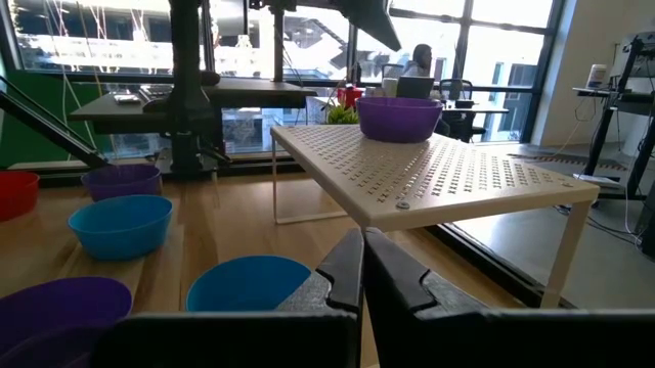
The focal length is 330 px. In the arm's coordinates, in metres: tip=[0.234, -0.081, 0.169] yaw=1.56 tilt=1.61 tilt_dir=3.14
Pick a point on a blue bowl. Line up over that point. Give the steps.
Blue bowl: pixel (249, 284)
Where the gripper would land: below the image
Gap right in the image ≈ -0.093 m
Gap up in the image ≈ 0.196 m
Image right, in the arm's axes = (cos(yaw), sin(yaw)) = (cos(1.56), sin(1.56)) = (0.011, 1.000)
Image up, in the arm's axes = (-sin(yaw), cos(yaw)) = (-1.000, 0.011)
Move = gap right · image right + gap up · image up = -0.093 · (0.011, 1.000) + 0.196 · (-1.000, 0.011) = (-0.197, -0.091) m
New position = tip + move = (0.234, -0.081) + (-0.197, -0.091) = (0.037, -0.172) m
Length of the move = √((-0.197)² + (-0.091)²) = 0.217 m
Lined up already (within 0.02 m)? 0.217 ≥ 0.02, so no
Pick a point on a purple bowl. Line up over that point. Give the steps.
Purple bowl: pixel (399, 121)
Where the gripper would land: below the image
Gap right in the image ≈ 0.069 m
Gap up in the image ≈ 0.315 m
Image right, in the arm's axes = (cos(yaw), sin(yaw)) = (cos(1.56), sin(1.56)) = (0.011, 1.000)
Image up, in the arm's axes = (-sin(yaw), cos(yaw)) = (-1.000, 0.011)
Move = gap right · image right + gap up · image up = 0.069 · (0.011, 1.000) + 0.315 · (-1.000, 0.011) = (-0.314, 0.072) m
New position = tip + move = (0.234, -0.081) + (-0.314, 0.072) = (-0.080, -0.009) m
Length of the move = √((-0.314)² + 0.072²) = 0.322 m
Lined up already (within 0.02 m)? 0.322 ≥ 0.02, so no
